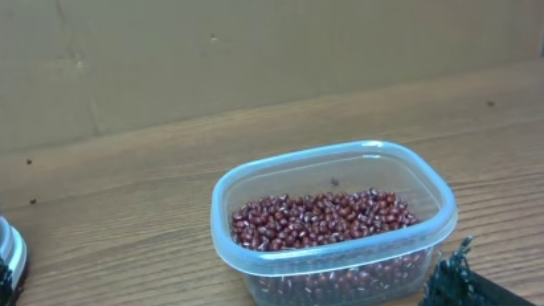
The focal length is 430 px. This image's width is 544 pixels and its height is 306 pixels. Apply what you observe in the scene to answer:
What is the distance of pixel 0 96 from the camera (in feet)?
1.841

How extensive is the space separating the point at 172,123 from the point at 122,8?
173mm

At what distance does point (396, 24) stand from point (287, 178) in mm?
360

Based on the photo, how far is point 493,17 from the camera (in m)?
0.627

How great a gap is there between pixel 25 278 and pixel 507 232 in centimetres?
40.0

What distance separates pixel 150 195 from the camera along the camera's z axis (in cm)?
45.6

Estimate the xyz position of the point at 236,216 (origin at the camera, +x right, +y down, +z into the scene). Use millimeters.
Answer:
(-27, 47, 323)

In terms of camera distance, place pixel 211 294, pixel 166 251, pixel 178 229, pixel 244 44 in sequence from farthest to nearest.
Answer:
pixel 244 44, pixel 178 229, pixel 166 251, pixel 211 294

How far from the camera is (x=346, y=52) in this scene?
0.615 m

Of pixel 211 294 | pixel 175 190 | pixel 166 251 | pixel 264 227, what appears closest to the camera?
pixel 264 227

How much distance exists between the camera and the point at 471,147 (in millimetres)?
469

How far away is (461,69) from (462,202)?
328 millimetres

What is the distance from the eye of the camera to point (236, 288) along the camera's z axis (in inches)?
13.15

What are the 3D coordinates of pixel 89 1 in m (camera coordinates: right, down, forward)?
(-0.238, -0.196, 0.524)

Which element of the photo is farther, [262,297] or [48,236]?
[48,236]

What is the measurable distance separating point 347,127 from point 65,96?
1.273ft

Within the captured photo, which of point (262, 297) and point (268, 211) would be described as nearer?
point (262, 297)

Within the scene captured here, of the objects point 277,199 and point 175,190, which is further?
point 175,190

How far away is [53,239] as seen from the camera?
40.7 centimetres

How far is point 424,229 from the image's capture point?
0.858 ft

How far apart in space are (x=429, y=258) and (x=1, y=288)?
0.842 feet

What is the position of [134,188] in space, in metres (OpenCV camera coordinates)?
(-0.154, 0.040, 0.471)

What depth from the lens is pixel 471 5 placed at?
61.3cm
